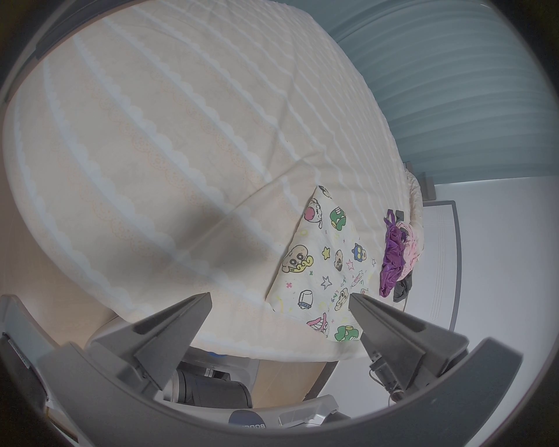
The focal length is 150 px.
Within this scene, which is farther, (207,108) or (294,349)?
(294,349)

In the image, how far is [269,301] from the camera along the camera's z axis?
193 millimetres

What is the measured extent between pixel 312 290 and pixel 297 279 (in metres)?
0.035

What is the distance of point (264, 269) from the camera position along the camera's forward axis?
20.4cm

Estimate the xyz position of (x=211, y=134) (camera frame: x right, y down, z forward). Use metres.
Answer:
(-0.087, -0.114, 0.166)

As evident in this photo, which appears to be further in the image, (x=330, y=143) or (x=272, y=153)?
(x=330, y=143)

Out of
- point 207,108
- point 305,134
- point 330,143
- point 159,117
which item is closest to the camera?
point 159,117

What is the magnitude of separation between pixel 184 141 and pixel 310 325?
31.8cm

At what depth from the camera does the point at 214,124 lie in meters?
0.168

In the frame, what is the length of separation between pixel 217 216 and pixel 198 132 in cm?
10.9

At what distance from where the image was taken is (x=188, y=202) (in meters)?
0.151

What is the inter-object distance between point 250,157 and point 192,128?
0.086m

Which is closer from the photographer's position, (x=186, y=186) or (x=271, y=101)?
(x=186, y=186)

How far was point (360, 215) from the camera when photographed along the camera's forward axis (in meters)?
0.388

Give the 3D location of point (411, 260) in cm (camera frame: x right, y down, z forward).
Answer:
(68.1, 18.8, 61.1)

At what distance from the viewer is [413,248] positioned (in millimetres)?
612

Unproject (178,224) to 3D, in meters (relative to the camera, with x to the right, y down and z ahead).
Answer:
(-0.107, 0.001, 0.144)

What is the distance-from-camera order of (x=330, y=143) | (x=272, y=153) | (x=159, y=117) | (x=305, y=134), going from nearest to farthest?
(x=159, y=117) → (x=272, y=153) → (x=305, y=134) → (x=330, y=143)

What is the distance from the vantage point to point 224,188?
0.177 metres

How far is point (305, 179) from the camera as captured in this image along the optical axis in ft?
0.855

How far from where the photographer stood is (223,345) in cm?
16.3

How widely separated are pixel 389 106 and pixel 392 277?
1.372 m

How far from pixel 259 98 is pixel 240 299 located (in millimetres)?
313
